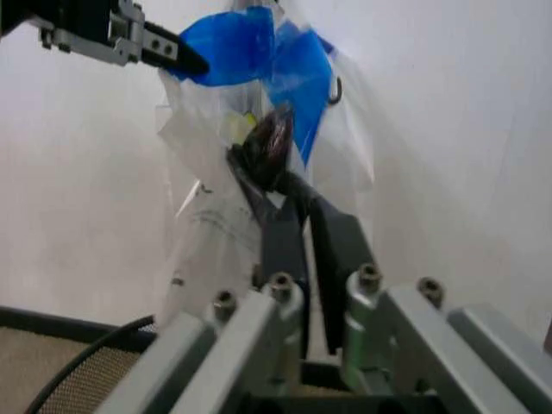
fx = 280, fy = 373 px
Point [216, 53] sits 0.24 meters from the camera.
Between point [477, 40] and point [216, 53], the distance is 0.38 meters.
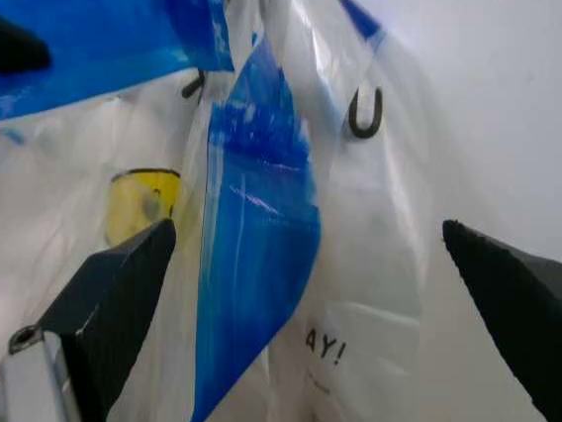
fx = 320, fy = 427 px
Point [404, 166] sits 0.23 meters from the camera.
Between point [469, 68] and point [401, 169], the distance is 0.10 meters.
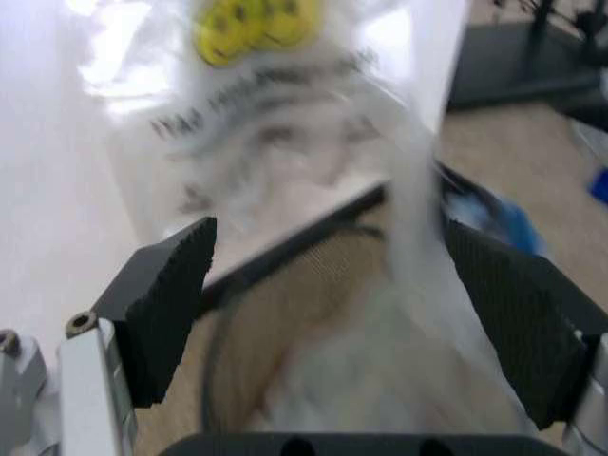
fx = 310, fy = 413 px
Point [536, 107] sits 0.99 meters from the camera.
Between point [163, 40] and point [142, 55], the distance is 0.02 meters.
